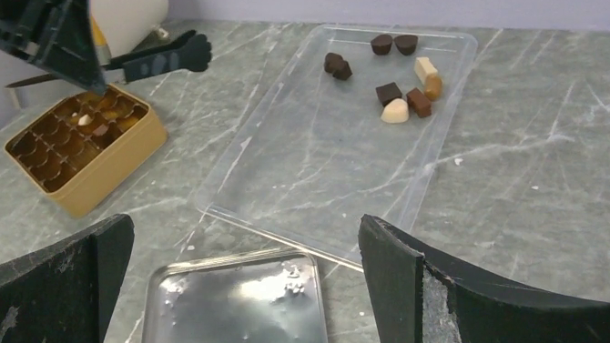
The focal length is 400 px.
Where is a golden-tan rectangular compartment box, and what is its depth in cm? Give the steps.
Location: (87, 142)
Edge pixels: (38, 186), (136, 96)
Span in the image = √((136 − 38)² + (186 − 96)²) = 133 px
Real span ≈ 18.2 cm
Depth = focal length × real span ÷ span in the image = 400 × 18.2 ÷ 133 = 54.7 cm
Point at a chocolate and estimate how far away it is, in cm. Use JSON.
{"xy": [388, 92], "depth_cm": 50.4}
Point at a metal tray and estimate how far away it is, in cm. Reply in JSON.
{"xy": [235, 336], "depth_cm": 37.9}
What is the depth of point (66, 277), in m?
0.099
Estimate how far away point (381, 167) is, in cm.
45.7
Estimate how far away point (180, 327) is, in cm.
39.8
